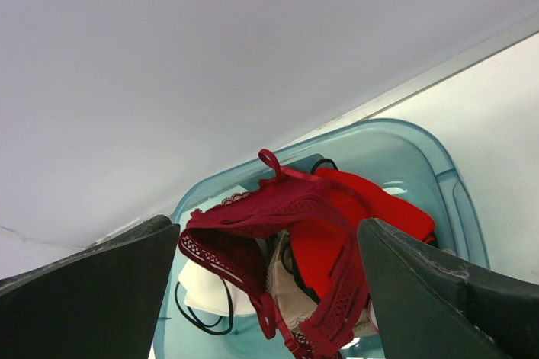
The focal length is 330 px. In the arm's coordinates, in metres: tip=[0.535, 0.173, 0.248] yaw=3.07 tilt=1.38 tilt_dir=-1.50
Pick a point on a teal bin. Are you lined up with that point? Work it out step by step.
Teal bin: pixel (386, 150)
Spot straight below the gripper: (419, 287)
Error right in the picture ≈ 0.009 m (measured parallel to the ground, though from here the point appears left of the landing spot)
Error up in the picture ≈ 0.120 m
Picture right, in the arm's axes = (cos(yaw), sin(yaw)) = (cos(3.07), sin(3.07)) = (-0.997, 0.072)
Picture up, in the arm's axes = (-sin(yaw), cos(yaw)) = (-0.072, -0.997)
Move = error right × picture right + error up × picture up = 0.009 × (-0.997, 0.072) + 0.120 × (-0.072, -0.997) = (-0.018, -0.119) m
Target = tip + move = (0.535, 0.173) + (-0.018, -0.119) = (0.517, 0.054) m
Length of the move = √((-0.018)² + (-0.119)²) = 0.120 m
Lined up (within 0.02 m)? 0.120 ≥ 0.02, so no
